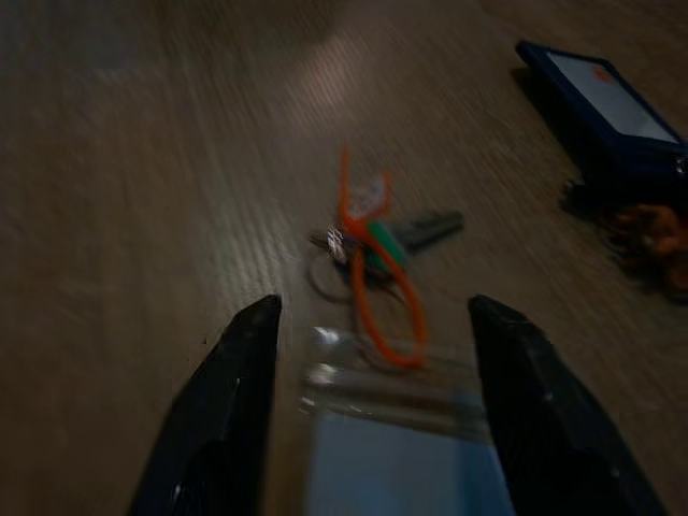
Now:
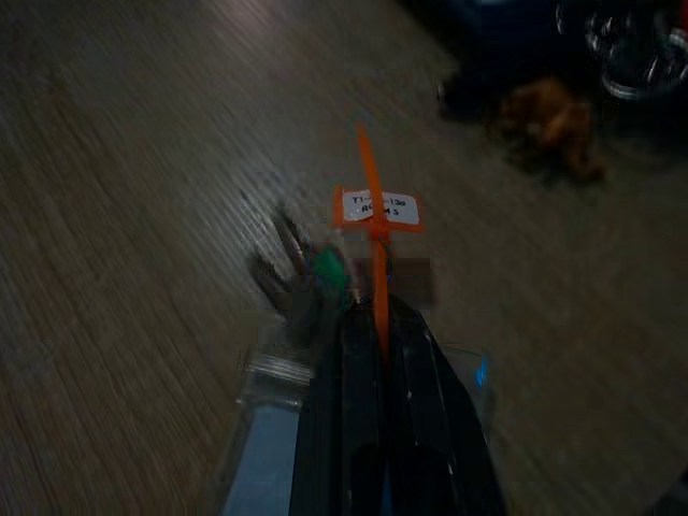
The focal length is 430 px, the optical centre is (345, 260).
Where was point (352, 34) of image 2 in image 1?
[495, 119]
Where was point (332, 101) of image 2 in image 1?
[471, 161]
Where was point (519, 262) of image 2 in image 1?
[614, 345]
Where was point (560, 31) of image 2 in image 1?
[681, 176]
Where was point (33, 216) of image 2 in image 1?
[195, 151]
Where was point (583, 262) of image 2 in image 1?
[671, 366]
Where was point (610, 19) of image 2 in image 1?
out of view
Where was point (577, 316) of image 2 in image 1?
[662, 410]
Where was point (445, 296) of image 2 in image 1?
hidden
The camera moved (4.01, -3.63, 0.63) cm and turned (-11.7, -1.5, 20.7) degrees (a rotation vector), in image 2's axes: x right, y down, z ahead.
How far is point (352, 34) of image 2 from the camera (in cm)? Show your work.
In image 1: (495, 119)
Lens distortion: small
With the camera's turn undone = (495, 119) rotated by (11.7, 1.5, -20.7) degrees = (441, -40)
Disparity in x = 441 - 352 = 89 px
Pixels from centre = 441 - 345 = 96 px
Depth = (focal length * move right - pixels from centre * move ahead) / disparity = (430 * 4.01 - 96 * 0.63) / 89 = (1724.3 - 60.48) / 89 = 1663.82 / 89 = 18.7 cm
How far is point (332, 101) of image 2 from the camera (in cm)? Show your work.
In image 1: (471, 161)
Lens distortion: small
With the camera's turn undone = (471, 161) rotated by (11.7, 1.5, -20.7) degrees = (430, 18)
Disparity in x = 430 - 332 = 98 px
Pixels from centre = 430 - 345 = 85 px
Depth = (focal length * move right - pixels from centre * move ahead) / disparity = (430 * 4.01 - 85 * 0.63) / 98 = (1724.3 - 53.55) / 98 = 1670.75 / 98 = 17.0 cm
